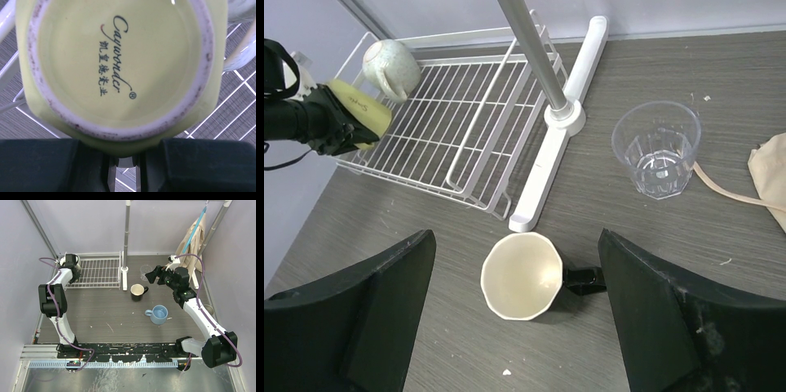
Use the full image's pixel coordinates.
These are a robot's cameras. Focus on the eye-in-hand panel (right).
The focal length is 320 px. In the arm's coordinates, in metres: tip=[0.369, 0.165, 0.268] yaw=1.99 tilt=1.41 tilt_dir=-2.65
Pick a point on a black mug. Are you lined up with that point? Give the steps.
Black mug: at (521, 276)
Where the gripper would land if lowered straight down: (616, 319)
Error right in the image ≈ -0.082 m
Error up in the image ≈ 0.040 m
Image right, in the arm's axes = (cos(yaw), sin(yaw)) = (cos(1.99), sin(1.99)) = (-0.407, 0.913)
Image up, in the arm's axes = (-sin(yaw), cos(yaw)) = (-0.913, -0.407)
Move = error right · image right + error up · image up = -0.082 · (-0.407, 0.913) + 0.040 · (-0.913, -0.407) = (-0.003, -0.091) m
Target = tip + move = (0.369, 0.165) + (-0.003, -0.091) = (0.366, 0.074) m
Length of the move = √((-0.003)² + (-0.091)²) = 0.091 m
Lined up (within 0.02 m)? 0.091 ≥ 0.02, so no
